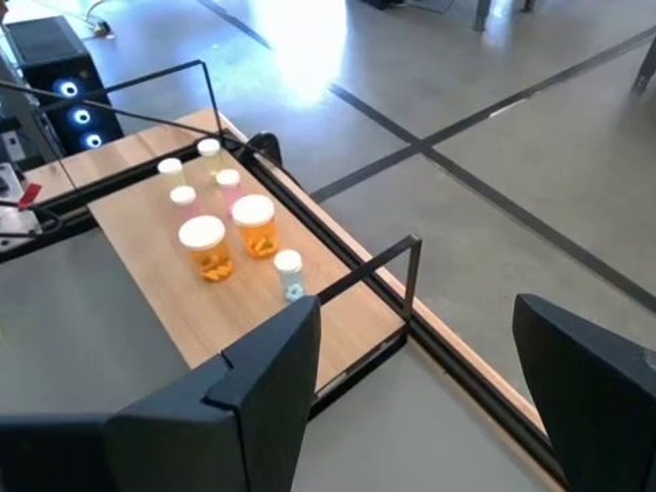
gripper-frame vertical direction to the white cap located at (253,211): Down.
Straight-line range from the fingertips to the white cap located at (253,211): 0.41 m.
